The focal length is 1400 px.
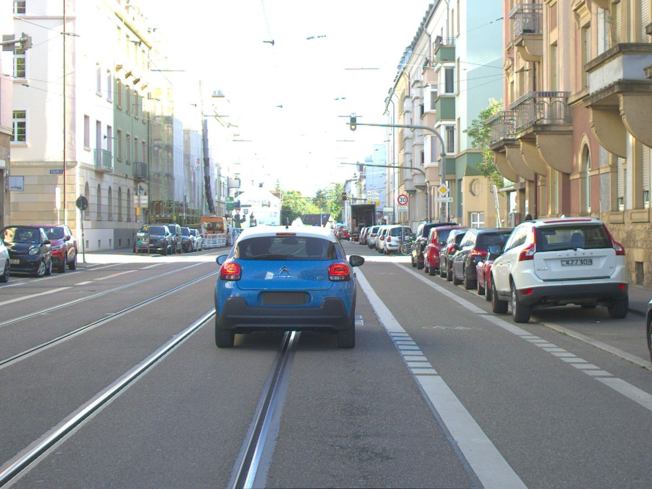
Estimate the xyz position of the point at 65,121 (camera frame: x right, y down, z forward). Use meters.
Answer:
(-13.35, -6.27, 71.79)

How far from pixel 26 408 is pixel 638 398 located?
211 inches

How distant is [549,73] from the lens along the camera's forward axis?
47.4 m

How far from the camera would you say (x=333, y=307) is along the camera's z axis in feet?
52.2

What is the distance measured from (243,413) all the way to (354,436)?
1486mm

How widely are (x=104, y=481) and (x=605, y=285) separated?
578 inches

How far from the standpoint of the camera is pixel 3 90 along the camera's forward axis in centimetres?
5109

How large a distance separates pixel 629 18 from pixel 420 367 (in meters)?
19.0

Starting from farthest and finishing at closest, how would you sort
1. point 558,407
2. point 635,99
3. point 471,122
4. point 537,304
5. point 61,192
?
1. point 471,122
2. point 61,192
3. point 635,99
4. point 537,304
5. point 558,407

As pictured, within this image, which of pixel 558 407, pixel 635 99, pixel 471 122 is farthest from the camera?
pixel 471 122

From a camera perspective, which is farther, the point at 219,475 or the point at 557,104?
the point at 557,104

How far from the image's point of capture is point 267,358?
1568 cm

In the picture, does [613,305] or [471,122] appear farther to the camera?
[471,122]

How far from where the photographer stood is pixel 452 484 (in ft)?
26.9

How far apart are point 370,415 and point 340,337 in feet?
16.7

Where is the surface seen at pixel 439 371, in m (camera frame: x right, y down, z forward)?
(1.19, 1.33, 14.63)

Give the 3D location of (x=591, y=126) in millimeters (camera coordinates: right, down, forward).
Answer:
(7633, -3378, 40036)

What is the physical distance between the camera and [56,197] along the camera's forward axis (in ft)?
235

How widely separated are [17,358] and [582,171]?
90.6 ft

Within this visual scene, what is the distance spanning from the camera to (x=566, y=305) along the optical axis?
22.6 meters

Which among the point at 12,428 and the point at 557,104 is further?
the point at 557,104

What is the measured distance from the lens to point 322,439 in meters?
9.89

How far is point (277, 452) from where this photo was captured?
9.34 metres
